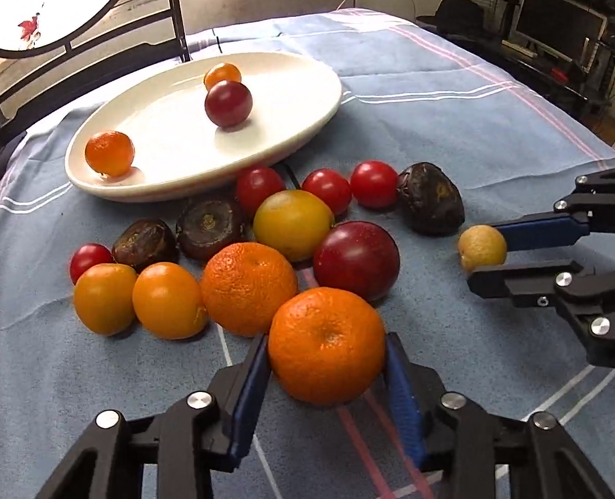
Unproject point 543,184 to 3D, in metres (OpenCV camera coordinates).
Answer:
(0.195, -0.057, 0.205)

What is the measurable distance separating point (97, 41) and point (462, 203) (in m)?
0.496

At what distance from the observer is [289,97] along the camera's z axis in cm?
28.1

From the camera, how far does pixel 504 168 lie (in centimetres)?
21.8

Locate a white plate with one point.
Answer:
(309,121)

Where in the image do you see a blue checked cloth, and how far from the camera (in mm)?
(484,121), 267 mm

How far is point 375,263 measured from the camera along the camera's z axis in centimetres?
13.3

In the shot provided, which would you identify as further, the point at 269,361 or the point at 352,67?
the point at 352,67

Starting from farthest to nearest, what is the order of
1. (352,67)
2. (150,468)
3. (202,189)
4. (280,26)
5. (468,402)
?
1. (280,26)
2. (352,67)
3. (202,189)
4. (150,468)
5. (468,402)

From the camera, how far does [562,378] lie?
112mm

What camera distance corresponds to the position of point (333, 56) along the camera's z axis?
0.384 m

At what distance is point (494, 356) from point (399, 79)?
1.079 ft

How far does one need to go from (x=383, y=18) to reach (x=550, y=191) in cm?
55.7

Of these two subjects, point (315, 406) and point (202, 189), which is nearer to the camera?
point (315, 406)

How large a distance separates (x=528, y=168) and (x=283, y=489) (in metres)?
0.288

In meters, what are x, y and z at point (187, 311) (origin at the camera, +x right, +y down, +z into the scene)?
(-0.053, 0.027, 0.130)

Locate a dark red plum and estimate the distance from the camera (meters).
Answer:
(227,103), 0.228 meters

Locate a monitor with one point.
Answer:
(555, 29)

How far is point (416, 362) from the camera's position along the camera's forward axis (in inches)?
5.11

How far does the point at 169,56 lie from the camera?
37.1 centimetres

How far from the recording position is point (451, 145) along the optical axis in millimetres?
238

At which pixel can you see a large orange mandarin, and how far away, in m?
(326, 345), 0.100 m
